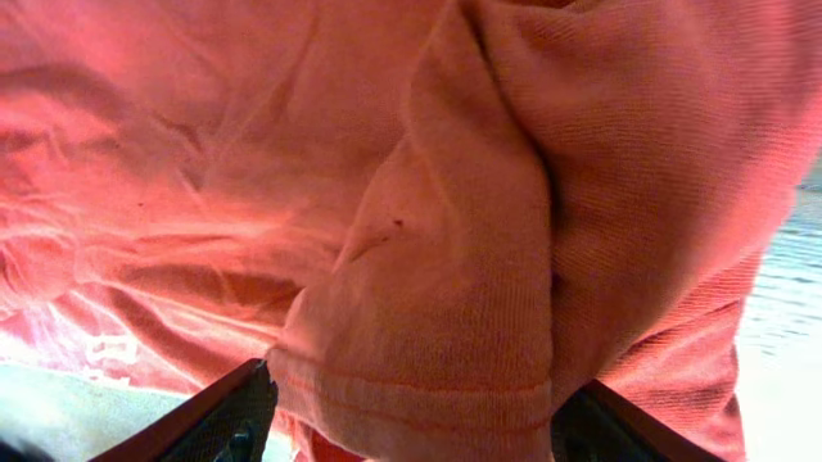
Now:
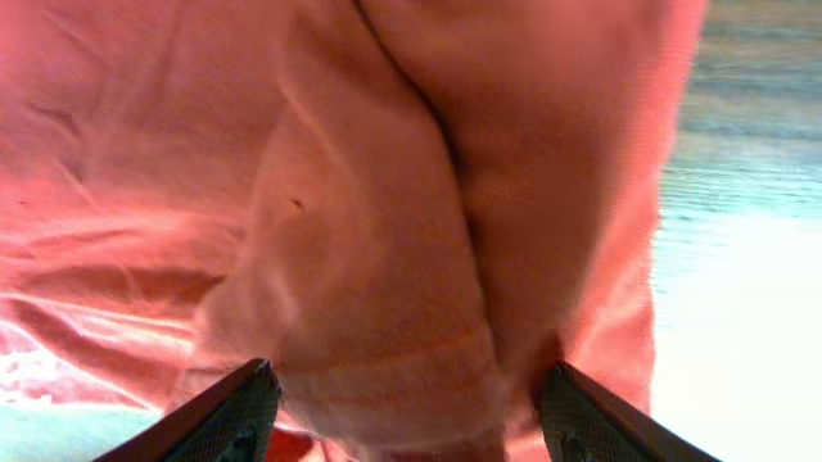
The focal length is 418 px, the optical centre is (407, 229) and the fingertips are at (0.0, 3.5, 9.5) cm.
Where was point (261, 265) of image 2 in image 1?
[351, 275]
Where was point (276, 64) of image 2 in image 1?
[401, 96]
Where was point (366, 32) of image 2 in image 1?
[489, 81]
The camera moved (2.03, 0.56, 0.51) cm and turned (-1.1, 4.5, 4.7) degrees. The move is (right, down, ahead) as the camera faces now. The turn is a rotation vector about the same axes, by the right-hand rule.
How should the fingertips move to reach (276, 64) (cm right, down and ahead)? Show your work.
In image 1: (401, 96)
Lens distortion: small
Without the rotation = (401, 96) rotated by (1.1, -4.5, -4.7) degrees = (357, 89)
Parallax in x = 357 - 276 = 81 px
Pixels from centre = 357 - 407 = -50 px
Depth = (focal length * move right - pixels from centre * move ahead) / parallax = (418 * 2.03 - (-50) * 0.51) / 81 = (848.54 - (-25.5)) / 81 = 874.04 / 81 = 10.8 cm
Right of the camera = (x - centre x) * depth / focal length = (276 - 407) * 10.8 / 418 = -3.4 cm
Down from the camera = (y - centre y) * depth / focal length = (64 - 229) * 10.8 / 418 = -4.3 cm
Offset = (right, down, depth) - fingertips = (-3.4, -4.3, 10.8) - (0.0, 3.5, 9.5) = (-3.4, -7.8, 1.3) cm
Between the fingers? no
